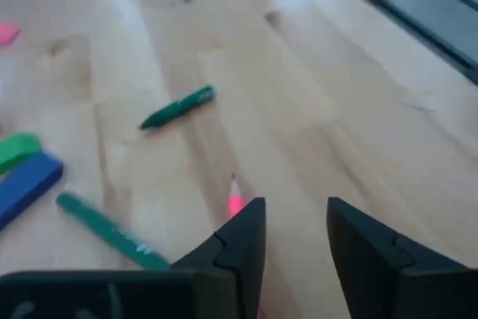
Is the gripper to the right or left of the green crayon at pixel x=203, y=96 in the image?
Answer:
right
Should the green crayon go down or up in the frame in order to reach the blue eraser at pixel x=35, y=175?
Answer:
down
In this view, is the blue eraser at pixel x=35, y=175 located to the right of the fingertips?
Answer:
no
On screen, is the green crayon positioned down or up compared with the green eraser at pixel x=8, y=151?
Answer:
up
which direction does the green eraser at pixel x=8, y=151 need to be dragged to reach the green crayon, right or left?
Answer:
right
